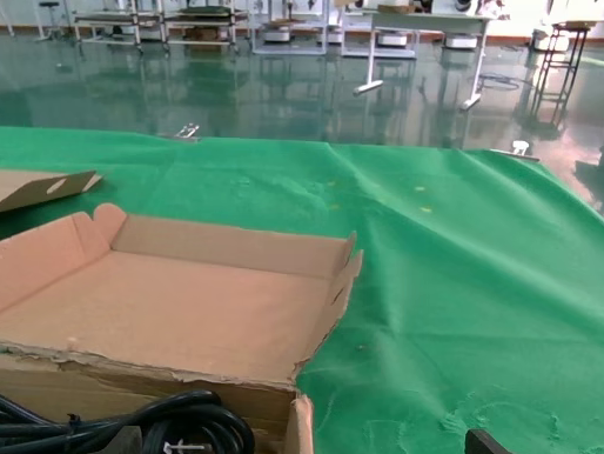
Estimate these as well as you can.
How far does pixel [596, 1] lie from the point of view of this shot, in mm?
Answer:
About 4038 mm
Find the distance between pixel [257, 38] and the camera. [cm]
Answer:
About 460.3 cm
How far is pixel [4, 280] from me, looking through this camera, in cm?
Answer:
About 33.2 cm
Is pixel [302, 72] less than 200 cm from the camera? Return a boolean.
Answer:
False
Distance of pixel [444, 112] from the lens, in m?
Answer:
About 3.127 m
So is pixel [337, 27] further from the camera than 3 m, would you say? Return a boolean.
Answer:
True
